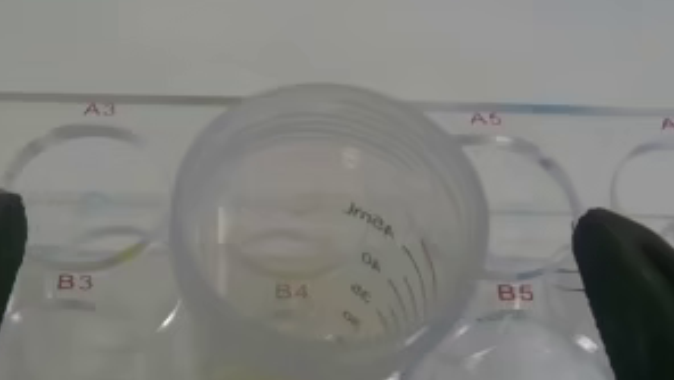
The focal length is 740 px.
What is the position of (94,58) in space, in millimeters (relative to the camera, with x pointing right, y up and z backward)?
(-79, 43, -237)

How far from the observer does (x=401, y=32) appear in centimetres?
26.0

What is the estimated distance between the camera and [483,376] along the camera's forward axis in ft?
0.555

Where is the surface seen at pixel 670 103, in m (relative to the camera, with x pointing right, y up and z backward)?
(0.105, 0.027, -0.255)

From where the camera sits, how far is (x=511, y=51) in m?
0.261

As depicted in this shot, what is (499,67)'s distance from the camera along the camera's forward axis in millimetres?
256

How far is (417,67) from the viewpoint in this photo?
9.93 inches

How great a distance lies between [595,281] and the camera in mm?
115

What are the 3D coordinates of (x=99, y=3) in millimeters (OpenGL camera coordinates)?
(-82, 64, -251)

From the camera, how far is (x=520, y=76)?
0.254 meters

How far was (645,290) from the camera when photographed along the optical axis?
0.334 feet

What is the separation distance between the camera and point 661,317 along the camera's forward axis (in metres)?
0.098
